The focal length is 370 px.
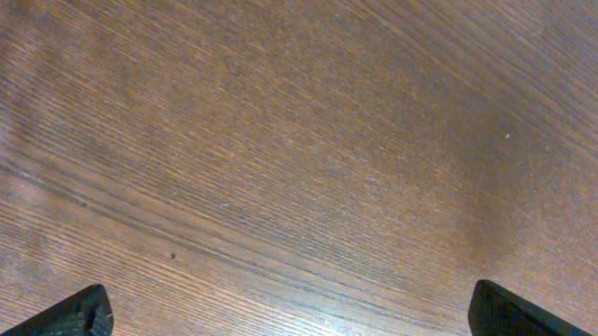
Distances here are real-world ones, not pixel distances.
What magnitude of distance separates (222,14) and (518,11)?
0.188 metres

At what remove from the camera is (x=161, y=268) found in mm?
204

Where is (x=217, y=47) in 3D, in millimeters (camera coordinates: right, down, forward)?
(-44, -65, 198)

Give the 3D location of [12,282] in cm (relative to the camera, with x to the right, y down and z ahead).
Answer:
(-15.1, 6.1, 18.8)

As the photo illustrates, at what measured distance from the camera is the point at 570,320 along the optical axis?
273 mm

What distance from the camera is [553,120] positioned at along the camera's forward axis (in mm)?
251

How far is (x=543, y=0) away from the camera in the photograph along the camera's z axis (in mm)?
239

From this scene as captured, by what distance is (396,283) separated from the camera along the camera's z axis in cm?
23.8

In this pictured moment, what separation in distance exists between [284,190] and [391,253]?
0.269ft

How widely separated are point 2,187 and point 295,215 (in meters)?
0.154

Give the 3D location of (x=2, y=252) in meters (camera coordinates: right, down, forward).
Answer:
(-0.155, 0.044, 0.186)

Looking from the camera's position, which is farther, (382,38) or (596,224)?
(596,224)

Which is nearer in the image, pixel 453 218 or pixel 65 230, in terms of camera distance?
pixel 65 230

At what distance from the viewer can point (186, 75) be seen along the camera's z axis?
0.196 meters

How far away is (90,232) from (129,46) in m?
0.101

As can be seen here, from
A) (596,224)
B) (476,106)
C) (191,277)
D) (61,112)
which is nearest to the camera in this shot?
(61,112)

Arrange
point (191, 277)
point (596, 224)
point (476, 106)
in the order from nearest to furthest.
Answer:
1. point (191, 277)
2. point (476, 106)
3. point (596, 224)

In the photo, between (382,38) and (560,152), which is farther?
(560,152)

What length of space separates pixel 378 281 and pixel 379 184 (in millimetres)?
63

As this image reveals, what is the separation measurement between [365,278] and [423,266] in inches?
1.59

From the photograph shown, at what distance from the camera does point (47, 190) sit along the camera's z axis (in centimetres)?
18.7

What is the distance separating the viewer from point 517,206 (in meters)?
0.252

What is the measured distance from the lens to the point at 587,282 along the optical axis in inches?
10.74
